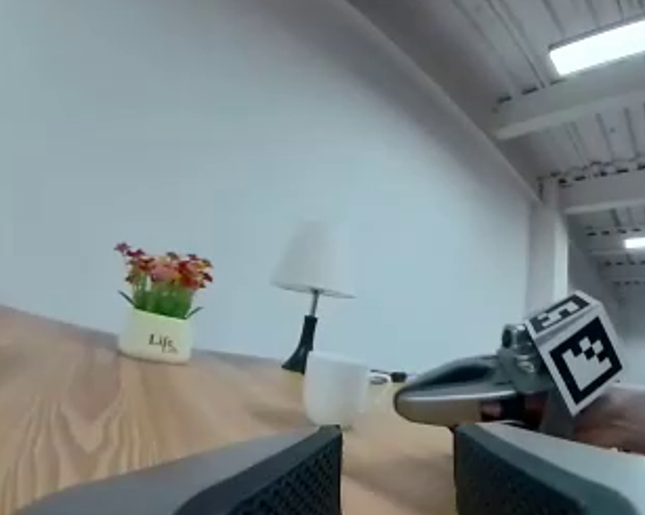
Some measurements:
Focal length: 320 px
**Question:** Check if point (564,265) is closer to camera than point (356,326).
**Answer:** nope

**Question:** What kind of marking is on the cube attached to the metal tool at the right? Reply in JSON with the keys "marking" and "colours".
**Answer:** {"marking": "square fiducial marker pattern", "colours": ["black", "white"]}

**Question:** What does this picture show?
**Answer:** A low view past two dark gripper fingers shows a white mug, a table lamp and a pot of red flowers on a wooden surface, with a metal tool bearing a marker cube at the right.

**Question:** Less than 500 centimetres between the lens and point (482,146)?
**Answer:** yep

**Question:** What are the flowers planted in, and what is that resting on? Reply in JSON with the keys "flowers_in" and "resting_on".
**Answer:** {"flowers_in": "pot", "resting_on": "wooden table"}

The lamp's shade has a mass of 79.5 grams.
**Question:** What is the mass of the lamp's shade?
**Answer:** 79.5 grams

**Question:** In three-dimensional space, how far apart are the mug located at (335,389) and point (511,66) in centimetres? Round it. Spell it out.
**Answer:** two hundred sixty-two centimetres

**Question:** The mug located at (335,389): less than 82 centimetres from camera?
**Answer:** yep

